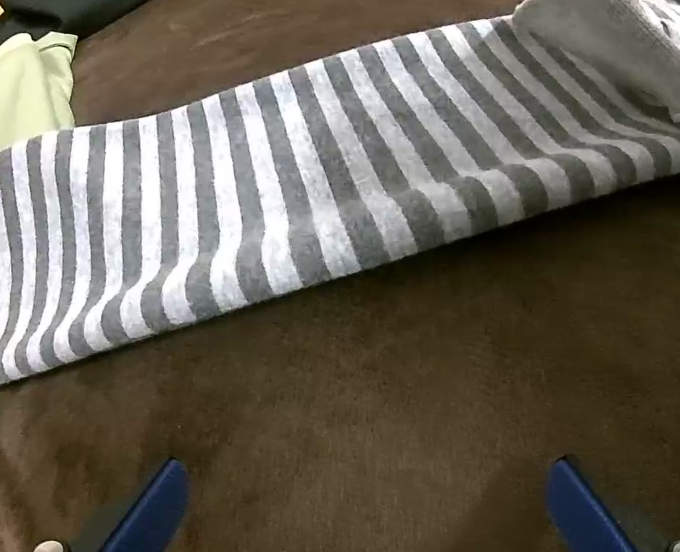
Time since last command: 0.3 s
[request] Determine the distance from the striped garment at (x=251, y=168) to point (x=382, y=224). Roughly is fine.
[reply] 7 centimeters
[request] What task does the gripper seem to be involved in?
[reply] It seems to be handling or sorting pieces of cloth.
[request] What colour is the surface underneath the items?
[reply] Dark brown
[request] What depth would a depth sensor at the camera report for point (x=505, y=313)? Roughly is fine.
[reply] 14 centimeters
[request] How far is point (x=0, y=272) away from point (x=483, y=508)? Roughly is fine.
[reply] 23 centimeters
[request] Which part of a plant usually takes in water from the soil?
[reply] The roots
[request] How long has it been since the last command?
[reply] 0.3 s
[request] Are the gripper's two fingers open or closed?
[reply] The two fingers are open, with a wide gap between them.
